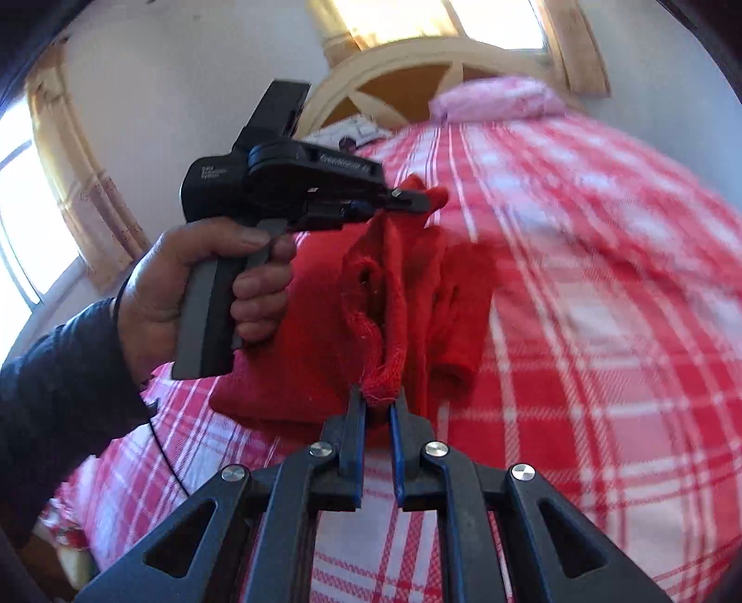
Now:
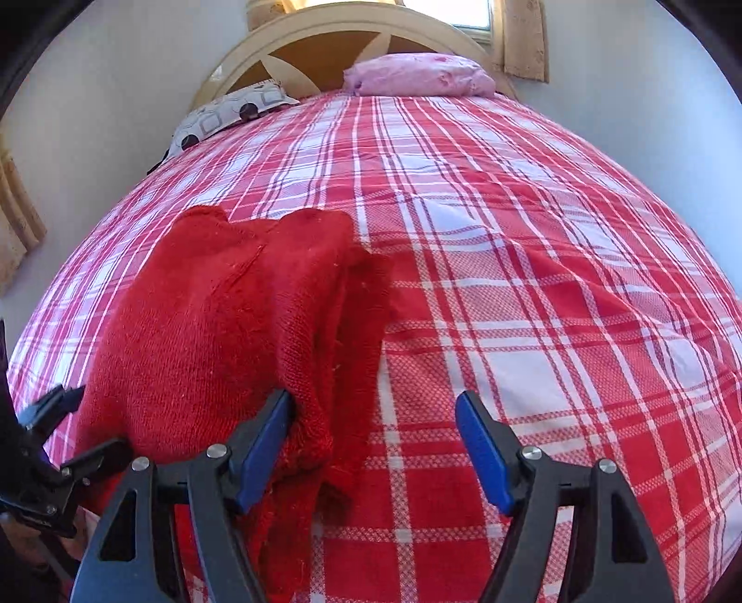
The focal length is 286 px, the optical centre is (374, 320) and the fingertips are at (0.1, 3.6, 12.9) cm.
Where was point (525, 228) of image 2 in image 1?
[593, 227]
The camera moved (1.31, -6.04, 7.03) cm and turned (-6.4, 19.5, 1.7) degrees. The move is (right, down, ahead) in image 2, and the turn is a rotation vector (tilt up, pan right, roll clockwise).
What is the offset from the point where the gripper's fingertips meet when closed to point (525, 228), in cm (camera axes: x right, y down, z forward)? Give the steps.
Same point in image 1: (593, 227)
Lens distortion: too large to triangulate
Depth ≈ 23.2 cm
Right of the camera ≈ 14.2 cm
Down from the camera ≈ -8.6 cm
From the fingertips = (right, down, depth) - fingertips = (14.2, -8.6, 23.2) - (0.1, 3.6, 12.9) = (14.1, -12.2, 10.3) cm
Would the fingertips close on that exact spot? no
